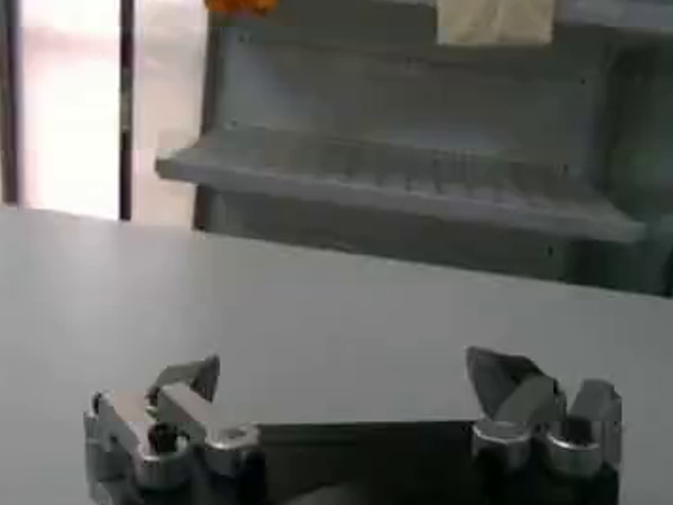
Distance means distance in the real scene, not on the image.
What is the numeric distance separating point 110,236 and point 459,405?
37.4cm

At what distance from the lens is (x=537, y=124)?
1428 millimetres

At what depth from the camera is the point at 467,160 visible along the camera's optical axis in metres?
1.43

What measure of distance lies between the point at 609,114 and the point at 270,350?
1212mm

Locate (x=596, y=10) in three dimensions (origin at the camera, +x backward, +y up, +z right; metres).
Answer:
(-1.035, 0.403, 0.434)

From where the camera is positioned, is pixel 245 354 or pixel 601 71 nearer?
pixel 245 354

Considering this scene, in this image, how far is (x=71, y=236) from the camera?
58.6cm

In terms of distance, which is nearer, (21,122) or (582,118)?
(582,118)

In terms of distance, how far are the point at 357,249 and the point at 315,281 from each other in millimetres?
1010

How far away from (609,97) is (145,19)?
3.902ft

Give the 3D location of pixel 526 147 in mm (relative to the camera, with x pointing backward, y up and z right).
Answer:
(-1449, 243, 439)

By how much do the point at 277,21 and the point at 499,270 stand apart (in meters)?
0.79

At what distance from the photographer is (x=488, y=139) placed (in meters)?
1.46

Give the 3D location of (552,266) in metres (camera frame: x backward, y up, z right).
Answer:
(-1.503, -0.034, 0.516)

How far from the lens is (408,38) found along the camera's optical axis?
1402 millimetres

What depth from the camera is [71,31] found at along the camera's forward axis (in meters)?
1.73

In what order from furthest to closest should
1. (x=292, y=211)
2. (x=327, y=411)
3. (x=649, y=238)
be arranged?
1. (x=292, y=211)
2. (x=649, y=238)
3. (x=327, y=411)

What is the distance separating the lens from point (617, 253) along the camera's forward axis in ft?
4.21

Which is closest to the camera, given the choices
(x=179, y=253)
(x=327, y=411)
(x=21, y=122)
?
(x=327, y=411)

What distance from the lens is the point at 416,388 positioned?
0.40m

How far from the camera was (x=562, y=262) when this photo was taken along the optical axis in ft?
4.91

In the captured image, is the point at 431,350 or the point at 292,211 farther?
the point at 292,211

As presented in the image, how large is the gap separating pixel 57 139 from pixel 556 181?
55.04 inches
